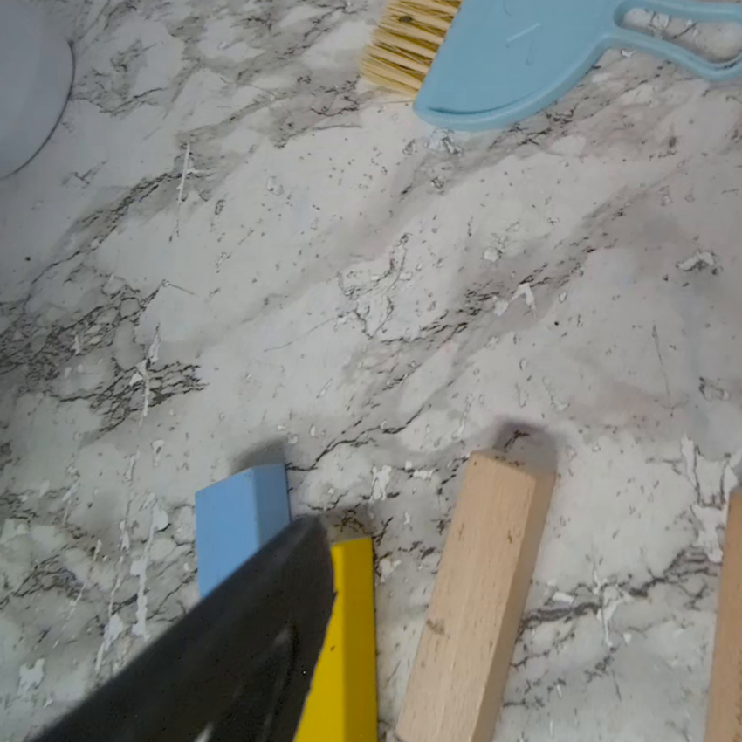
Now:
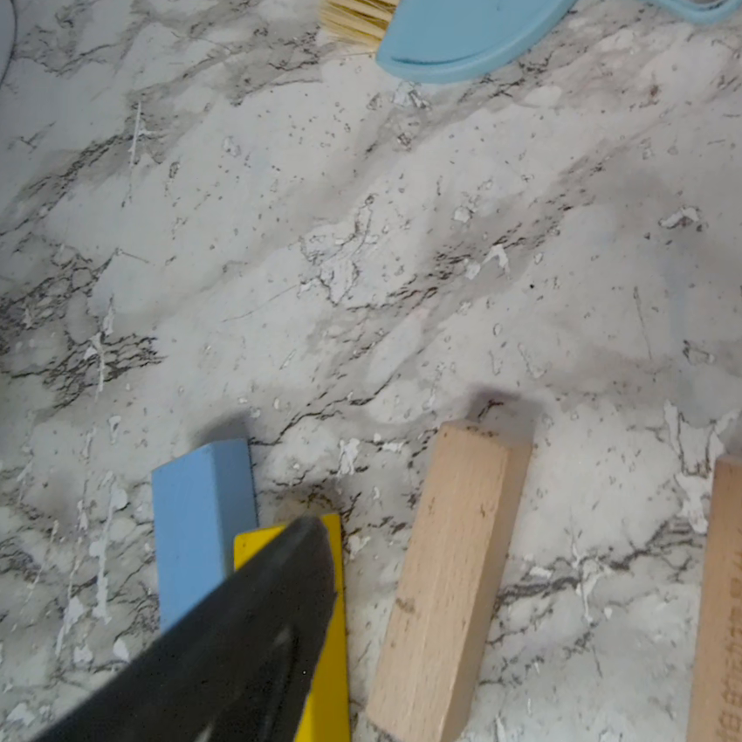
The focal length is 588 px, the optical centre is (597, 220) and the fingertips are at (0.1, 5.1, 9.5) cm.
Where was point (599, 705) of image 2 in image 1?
[618, 728]
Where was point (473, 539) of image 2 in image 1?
[500, 564]
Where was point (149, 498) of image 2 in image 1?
[189, 520]
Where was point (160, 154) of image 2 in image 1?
[206, 191]
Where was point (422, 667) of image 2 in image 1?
[450, 686]
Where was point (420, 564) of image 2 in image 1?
[449, 587]
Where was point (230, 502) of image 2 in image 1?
[268, 524]
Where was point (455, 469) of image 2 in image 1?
[483, 496]
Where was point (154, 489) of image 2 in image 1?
[194, 511]
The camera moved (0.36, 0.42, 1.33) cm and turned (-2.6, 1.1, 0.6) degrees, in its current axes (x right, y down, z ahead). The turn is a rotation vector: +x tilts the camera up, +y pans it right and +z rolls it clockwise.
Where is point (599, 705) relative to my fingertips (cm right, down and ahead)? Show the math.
Same point in image 1: (618, 728)
Lens distortion: small, but non-square pixels can throw off triangulation
Depth ≈ 15.5 cm
Right of the camera ≈ 0.0 cm
Down from the camera ≈ 12.0 cm
Offset = (right, down, depth) − fingertips = (0.0, 12.0, 15.5) − (0.1, 5.1, 9.5) = (-0.1, 6.9, 6.0) cm
Would closing now pinch that exact spot? no
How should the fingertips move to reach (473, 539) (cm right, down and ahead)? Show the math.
Same point in image 1: (500, 564)
Lens distortion: small
Corrected for the turn = (500, 564) rotated by (2.6, -1.1, -0.6) degrees = (494, 531)
Disparity in x = 494 − 473 = 21 px
Pixels from centre = 494 − 597 = -103 px
Depth = (focal length × move right − pixels from centre × move ahead) / disparity = (588 × 0.36 − (-103) × 1.33) / 21 = (211.68 − (-136.99)) / 21 = 348.67 / 21 = 16.6 cm
Right of the camera ≈ -3.5 cm
Down from the camera ≈ 8.4 cm
Offset = (right, down, depth) − fingertips = (-3.5, 8.4, 16.6) − (0.1, 5.1, 9.5) = (-3.6, 3.3, 7.1) cm
Would closing now pinch that exact spot? no
